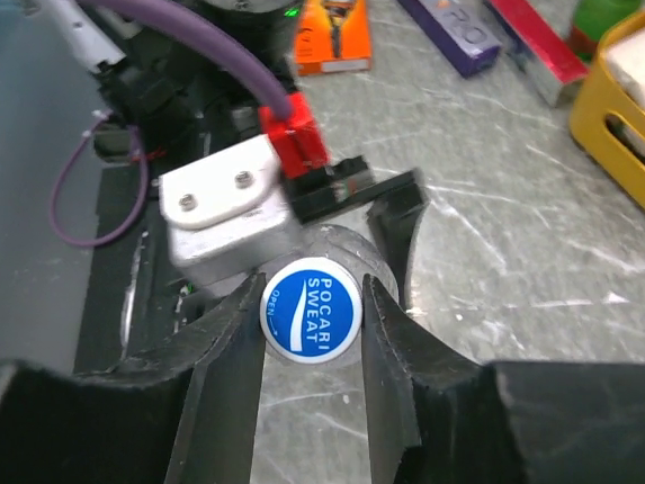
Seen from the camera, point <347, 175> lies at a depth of 20 centimeters.
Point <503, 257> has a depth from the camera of 48 centimeters.
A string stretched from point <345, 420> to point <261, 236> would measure 34 centimeters.
